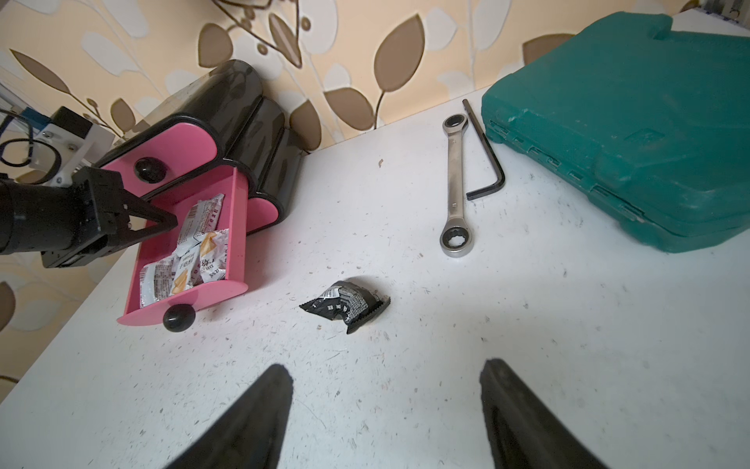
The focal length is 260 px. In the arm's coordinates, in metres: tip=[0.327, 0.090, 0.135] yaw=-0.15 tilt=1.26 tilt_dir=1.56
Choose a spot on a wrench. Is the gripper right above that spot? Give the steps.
Wrench: pixel (457, 240)
Where the gripper would land: (456, 439)
Gap right in the image ≈ 0.033 m
Gap up in the image ≈ 0.158 m
Image right, in the arm's axes = (cos(yaw), sin(yaw)) = (cos(-0.15), sin(-0.15)) = (0.989, -0.149)
Image up, in the arm's axes = (-sin(yaw), cos(yaw)) = (0.149, 0.989)
Move = gap right × image right + gap up × image up = 0.033 × (0.989, -0.149) + 0.158 × (0.149, 0.989) = (0.056, 0.151) m
Target = tip + move = (0.327, 0.090) + (0.056, 0.151) = (0.383, 0.241) m
Length of the move = √(0.056² + 0.151²) = 0.161 m
Lined up (within 0.02 m)? 0.161 ≥ 0.02, so no
